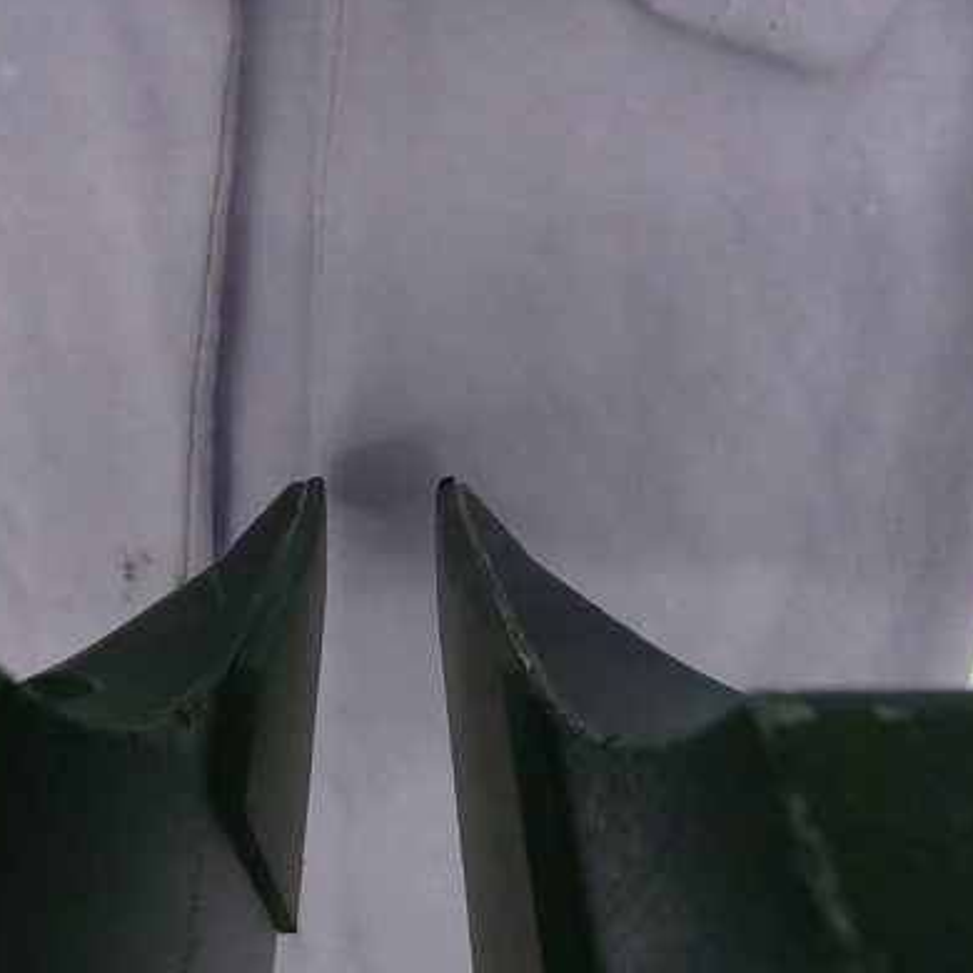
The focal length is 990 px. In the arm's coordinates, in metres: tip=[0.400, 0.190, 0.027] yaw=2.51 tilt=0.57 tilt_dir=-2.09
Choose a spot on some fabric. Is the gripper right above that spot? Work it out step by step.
Fabric: pixel (86, 160)
Where the gripper would land: (384, 472)
Offset right in the image ~ -0.044 m
Offset up in the image ~ 0.051 m
Image right, in the arm's axes = (cos(yaw), sin(yaw)) = (cos(2.51), sin(2.51)) = (-0.807, 0.590)
Image up, in the arm's axes = (-sin(yaw), cos(yaw)) = (-0.590, -0.807)
Move = offset right * image right + offset up * image up = -0.044 * (-0.807, 0.590) + 0.051 * (-0.590, -0.807) = (0.005, -0.067) m
Goal = tip + move = (0.400, 0.190) + (0.005, -0.067) = (0.405, 0.123) m
Distance to move = sqrt(0.005**2 + (-0.067)**2) = 0.067 m
Lined up (within 0.02 m)? 0.067 >= 0.02, so no
